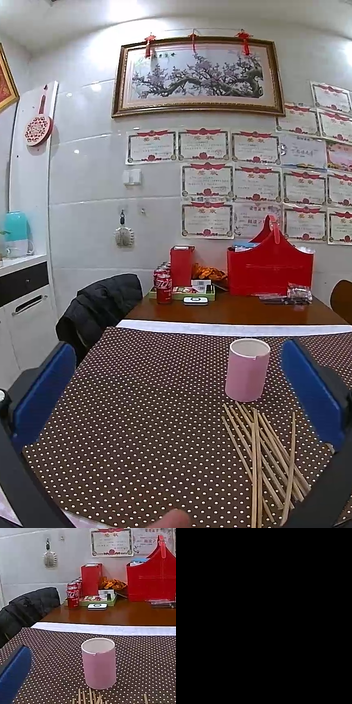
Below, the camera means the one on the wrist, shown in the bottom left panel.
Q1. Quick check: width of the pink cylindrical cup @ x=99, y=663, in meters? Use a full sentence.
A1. The pink cylindrical cup @ x=99, y=663 is approximately 0.077 meters in width.

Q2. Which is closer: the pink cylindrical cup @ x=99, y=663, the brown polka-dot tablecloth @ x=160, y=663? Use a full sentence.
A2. Checking the pink cylindrical cup @ x=99, y=663 against the brown polka-dot tablecloth @ x=160, y=663, the one with less depth is the pink cylindrical cup.

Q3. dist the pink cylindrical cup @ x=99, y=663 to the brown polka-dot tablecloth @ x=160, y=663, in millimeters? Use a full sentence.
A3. The distance of the pink cylindrical cup @ x=99, y=663 from the brown polka-dot tablecloth @ x=160, y=663 is about 202 millimeters.

